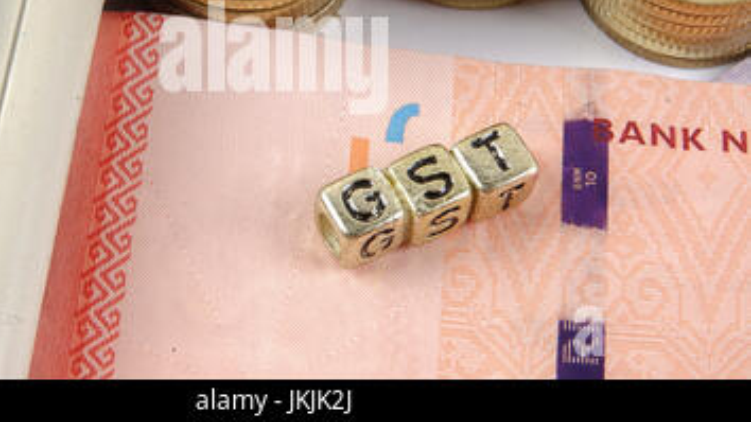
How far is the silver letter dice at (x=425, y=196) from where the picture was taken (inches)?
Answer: Its depth is about 7.0 in.
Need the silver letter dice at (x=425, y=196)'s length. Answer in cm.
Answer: I'd guess 2.0 cm.
